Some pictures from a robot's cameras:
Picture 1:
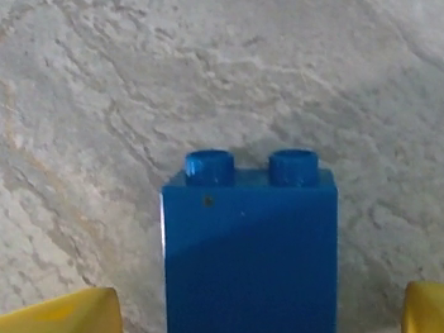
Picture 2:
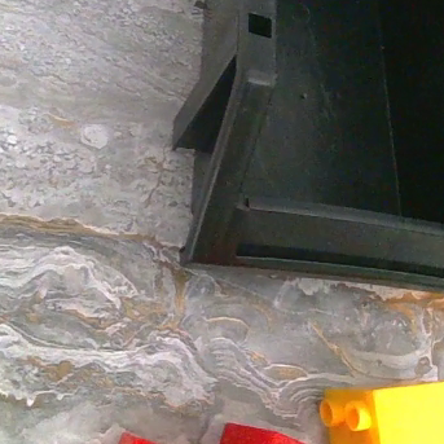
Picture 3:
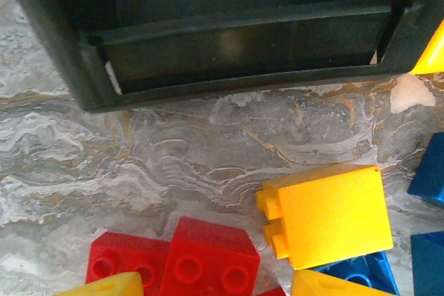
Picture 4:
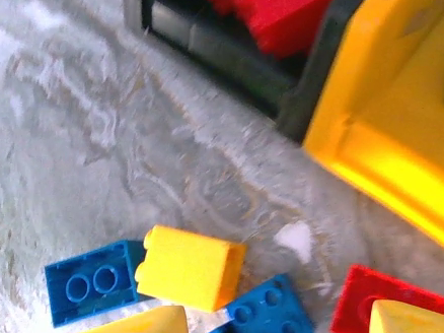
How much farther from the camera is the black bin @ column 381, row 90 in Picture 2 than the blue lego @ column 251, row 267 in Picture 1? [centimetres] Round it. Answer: 17cm
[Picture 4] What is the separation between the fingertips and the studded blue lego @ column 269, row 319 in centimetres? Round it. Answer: About 9cm
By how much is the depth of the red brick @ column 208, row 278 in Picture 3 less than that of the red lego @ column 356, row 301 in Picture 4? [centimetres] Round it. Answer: 8cm
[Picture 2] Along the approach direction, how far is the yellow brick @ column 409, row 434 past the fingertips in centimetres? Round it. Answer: About 5cm
